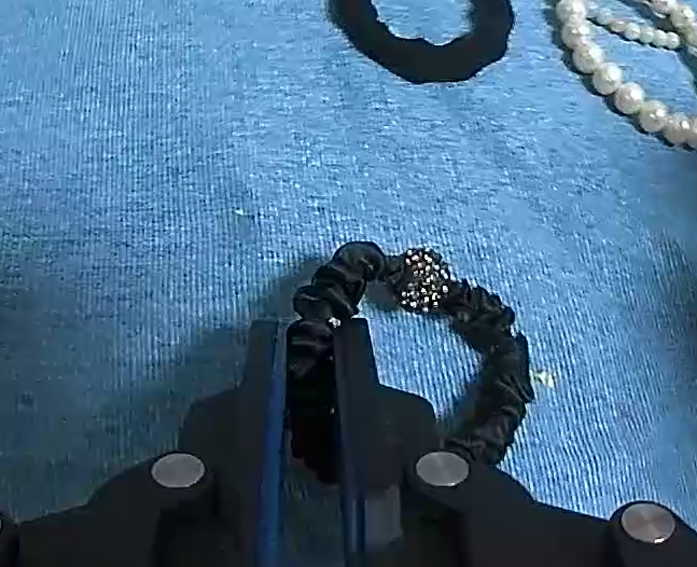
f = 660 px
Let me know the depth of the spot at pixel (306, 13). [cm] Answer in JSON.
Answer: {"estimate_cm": 17.5}
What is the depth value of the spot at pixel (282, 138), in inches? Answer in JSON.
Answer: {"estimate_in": 6.2}
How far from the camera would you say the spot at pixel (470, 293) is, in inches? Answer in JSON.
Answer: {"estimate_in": 5.8}
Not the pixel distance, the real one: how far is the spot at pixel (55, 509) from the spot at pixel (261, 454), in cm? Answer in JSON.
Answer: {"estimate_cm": 6.2}
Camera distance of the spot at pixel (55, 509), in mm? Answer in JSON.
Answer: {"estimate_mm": 118}
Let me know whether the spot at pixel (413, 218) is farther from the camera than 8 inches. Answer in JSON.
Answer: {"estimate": false}
